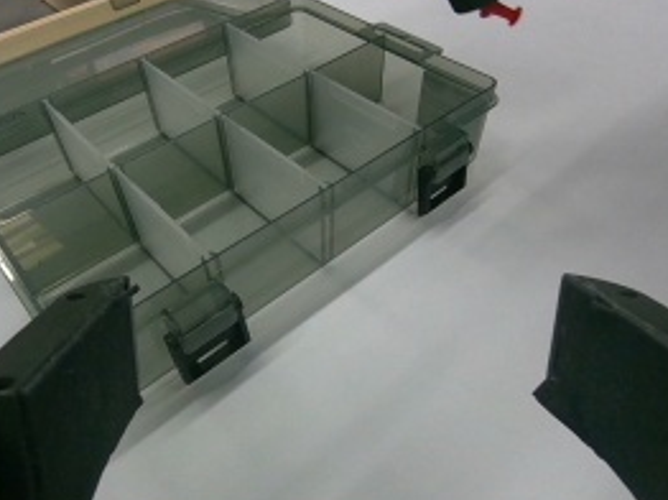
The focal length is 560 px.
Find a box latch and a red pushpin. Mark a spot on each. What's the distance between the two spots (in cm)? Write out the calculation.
Box latch: at (205, 322), depth: about 17.3 cm
Red pushpin: at (498, 8), depth: about 19.1 cm
Gap in the image plane: about 14.5 cm
Depth gap = 19.1 - 17.3 = 1.8 cm
Total distance = sqrt(gap in the image plane^2 + depth gap^2) = sqrt(14.5^2 + 1.8^2) = 14.6 cm
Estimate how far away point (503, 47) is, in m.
0.33
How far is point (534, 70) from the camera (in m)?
0.32
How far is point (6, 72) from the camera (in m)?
0.33
